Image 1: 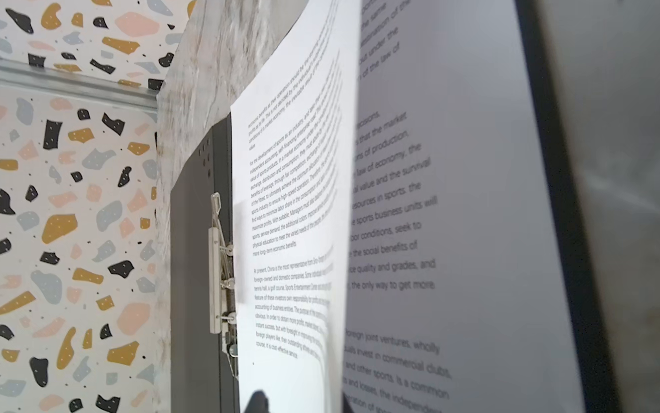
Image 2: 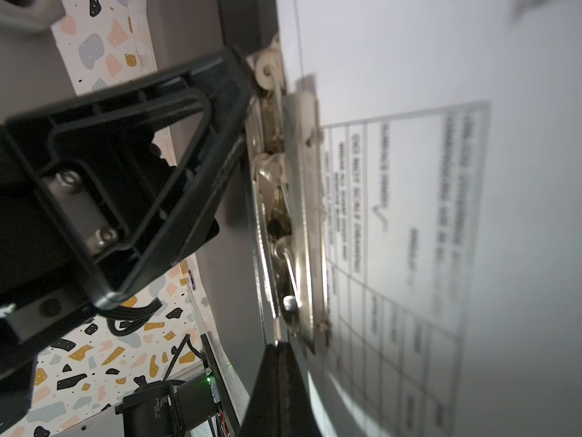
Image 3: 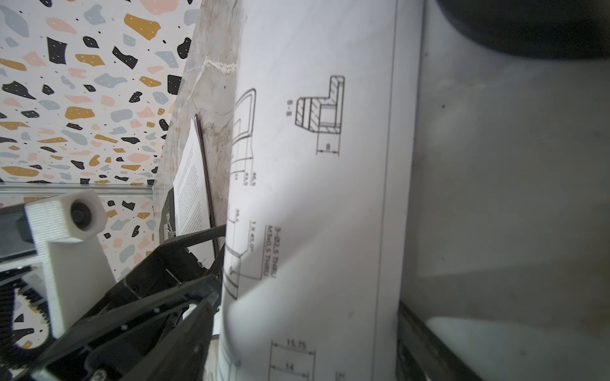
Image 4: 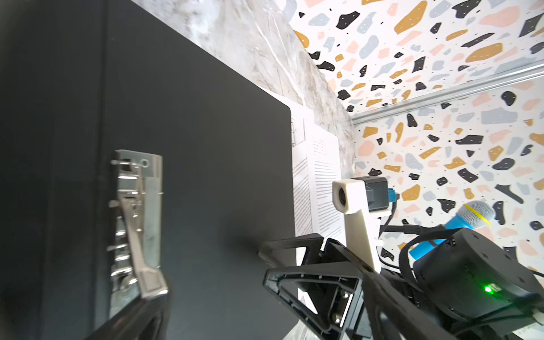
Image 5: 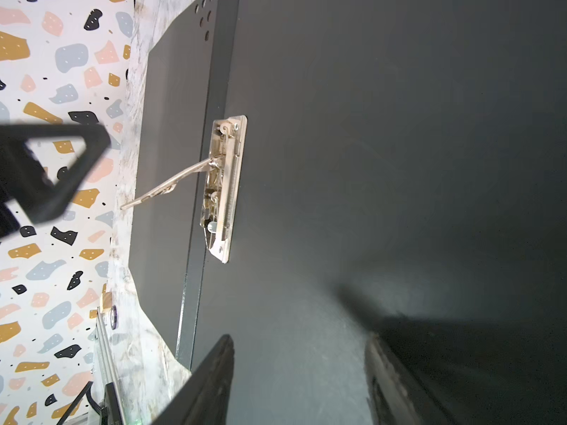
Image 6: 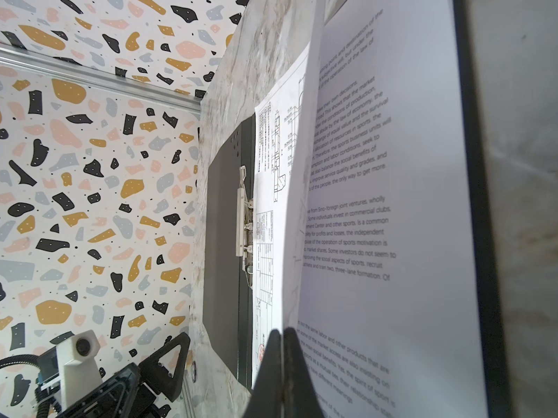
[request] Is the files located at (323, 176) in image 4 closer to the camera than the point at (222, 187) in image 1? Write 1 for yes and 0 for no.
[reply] 0
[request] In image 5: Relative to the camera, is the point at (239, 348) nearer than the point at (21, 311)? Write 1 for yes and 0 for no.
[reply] 1
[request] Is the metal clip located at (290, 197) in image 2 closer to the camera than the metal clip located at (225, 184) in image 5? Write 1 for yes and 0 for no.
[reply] 1
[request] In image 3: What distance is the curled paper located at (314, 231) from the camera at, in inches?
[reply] 3.2 inches
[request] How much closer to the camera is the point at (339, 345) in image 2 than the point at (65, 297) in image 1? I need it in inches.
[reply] 19.0 inches
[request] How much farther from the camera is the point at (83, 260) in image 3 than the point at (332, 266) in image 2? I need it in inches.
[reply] 3.1 inches
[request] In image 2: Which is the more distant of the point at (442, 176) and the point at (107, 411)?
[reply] The point at (107, 411)
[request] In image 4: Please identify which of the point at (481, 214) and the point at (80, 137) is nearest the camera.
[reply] The point at (80, 137)
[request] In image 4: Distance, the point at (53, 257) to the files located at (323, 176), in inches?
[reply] 15.7 inches
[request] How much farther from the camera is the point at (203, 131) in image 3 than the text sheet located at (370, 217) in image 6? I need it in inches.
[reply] 7.8 inches
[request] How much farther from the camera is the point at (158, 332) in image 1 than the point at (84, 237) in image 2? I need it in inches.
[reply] 18.1 inches
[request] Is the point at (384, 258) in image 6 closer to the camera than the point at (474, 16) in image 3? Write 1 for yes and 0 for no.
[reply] 0
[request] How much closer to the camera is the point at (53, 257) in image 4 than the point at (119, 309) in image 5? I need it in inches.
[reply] 13.8 inches
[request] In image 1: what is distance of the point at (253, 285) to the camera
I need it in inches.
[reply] 8.8 inches
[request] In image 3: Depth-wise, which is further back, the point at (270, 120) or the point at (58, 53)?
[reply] The point at (58, 53)
